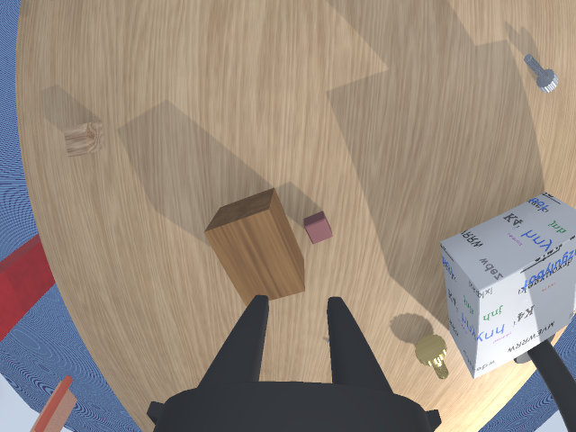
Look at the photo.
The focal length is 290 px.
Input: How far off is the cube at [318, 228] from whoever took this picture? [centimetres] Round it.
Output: About 22 centimetres.
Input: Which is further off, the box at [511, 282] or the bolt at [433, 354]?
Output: The bolt.
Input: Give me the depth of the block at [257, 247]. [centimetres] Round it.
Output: About 20 centimetres.
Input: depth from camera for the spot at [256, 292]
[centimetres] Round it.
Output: About 22 centimetres.
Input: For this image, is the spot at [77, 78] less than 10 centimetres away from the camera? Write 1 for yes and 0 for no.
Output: 0
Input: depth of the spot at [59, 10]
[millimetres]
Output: About 161 millimetres.
